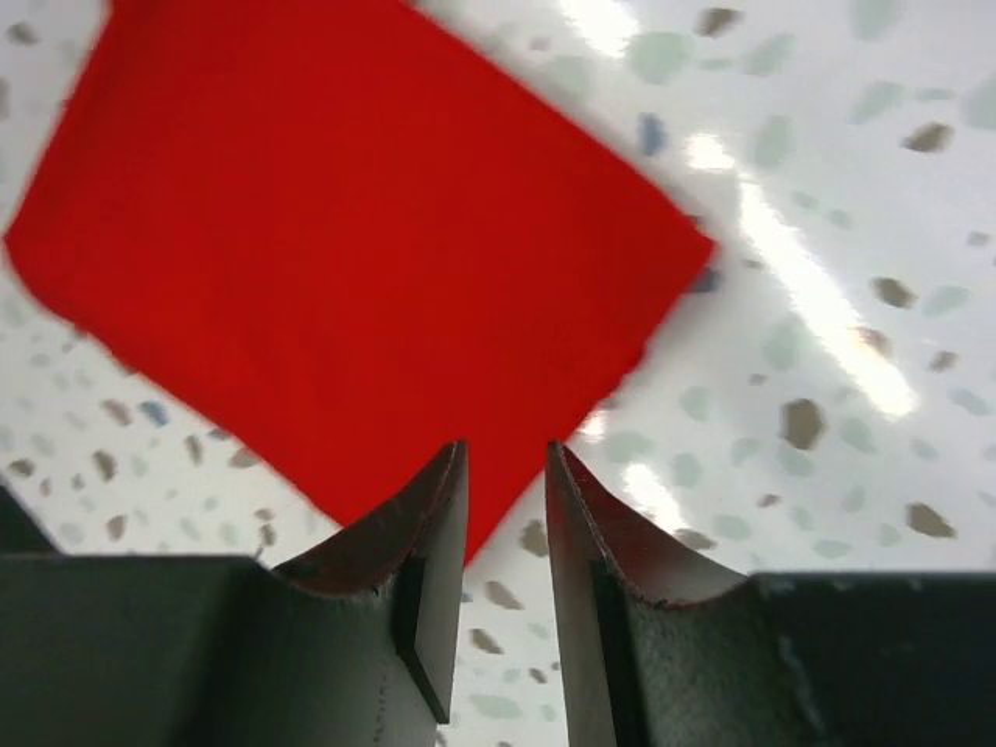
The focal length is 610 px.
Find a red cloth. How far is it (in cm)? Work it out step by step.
Location: (296, 203)
Edge pixels: (93, 54), (582, 417)
Size in the image = √((582 - 93)² + (417 - 54)²) = 609 px
Physical size ≈ 27.5 cm
Distance = focal length × physical size / size in the image = 610 × 27.5 / 609 = 27.5 cm
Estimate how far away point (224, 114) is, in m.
0.267
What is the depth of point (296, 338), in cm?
27.9
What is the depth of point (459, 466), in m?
0.128
